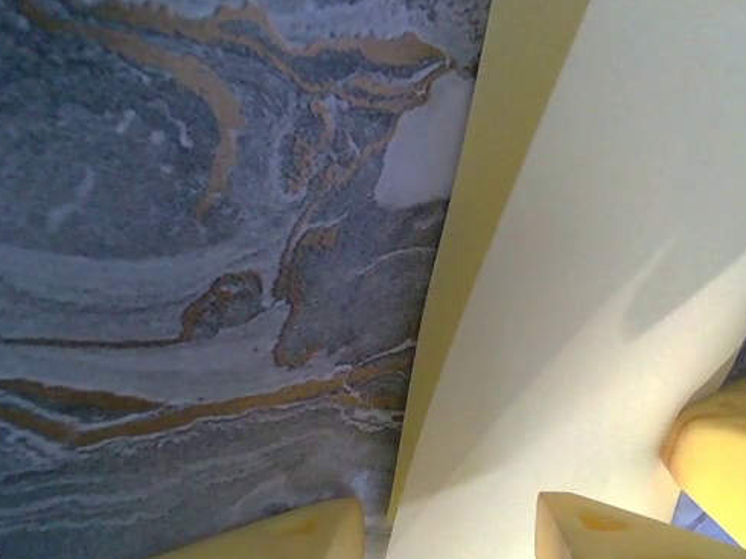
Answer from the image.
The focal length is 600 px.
From the fingertips, the distance to the paper at pixel 723,60 comes to 3.5 in.
